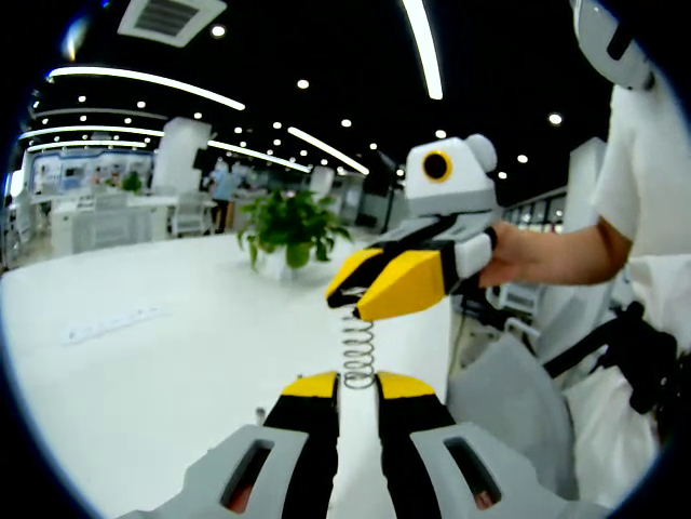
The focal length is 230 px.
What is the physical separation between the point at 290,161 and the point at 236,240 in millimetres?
5098

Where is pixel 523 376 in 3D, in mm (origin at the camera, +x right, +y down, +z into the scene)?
(254, 167, 242)

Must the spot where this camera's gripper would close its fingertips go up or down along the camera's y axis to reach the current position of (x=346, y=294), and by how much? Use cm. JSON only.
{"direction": "up", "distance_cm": 4.4}

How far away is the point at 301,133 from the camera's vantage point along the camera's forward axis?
4.697 meters

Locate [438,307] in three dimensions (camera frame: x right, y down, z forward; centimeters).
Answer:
(31.2, 15.5, 78.5)

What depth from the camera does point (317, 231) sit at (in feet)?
2.208

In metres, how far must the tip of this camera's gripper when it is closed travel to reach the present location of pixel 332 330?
0.408

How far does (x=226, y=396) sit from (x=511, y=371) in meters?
0.432

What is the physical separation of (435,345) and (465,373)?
0.159 meters

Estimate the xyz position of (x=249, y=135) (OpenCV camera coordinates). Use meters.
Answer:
(-2.709, -3.397, 4.901)

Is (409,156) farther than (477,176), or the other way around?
(409,156)

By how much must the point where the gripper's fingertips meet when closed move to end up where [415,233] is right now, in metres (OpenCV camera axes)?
(0.042, -0.082, 0.049)

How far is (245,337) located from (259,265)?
382mm

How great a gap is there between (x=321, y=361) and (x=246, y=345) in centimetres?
14.4

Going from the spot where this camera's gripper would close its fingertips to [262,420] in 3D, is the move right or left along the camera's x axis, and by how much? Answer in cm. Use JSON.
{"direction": "left", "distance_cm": 10.2}

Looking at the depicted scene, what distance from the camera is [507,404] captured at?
9.04 inches

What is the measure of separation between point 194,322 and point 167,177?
16.749 feet

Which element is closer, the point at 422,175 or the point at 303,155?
the point at 422,175

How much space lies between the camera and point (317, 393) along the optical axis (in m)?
0.080

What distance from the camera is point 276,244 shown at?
2.135 ft

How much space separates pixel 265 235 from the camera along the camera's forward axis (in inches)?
25.47

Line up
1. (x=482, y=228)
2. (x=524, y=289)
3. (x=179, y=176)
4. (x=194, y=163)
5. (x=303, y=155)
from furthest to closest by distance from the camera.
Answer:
1. (x=303, y=155)
2. (x=179, y=176)
3. (x=194, y=163)
4. (x=524, y=289)
5. (x=482, y=228)

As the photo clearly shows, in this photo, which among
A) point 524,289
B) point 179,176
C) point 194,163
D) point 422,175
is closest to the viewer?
point 422,175

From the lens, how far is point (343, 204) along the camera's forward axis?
5.148 meters

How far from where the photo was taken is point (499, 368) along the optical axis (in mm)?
298

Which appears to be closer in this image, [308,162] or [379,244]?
[379,244]

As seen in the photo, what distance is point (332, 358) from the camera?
1.347 ft
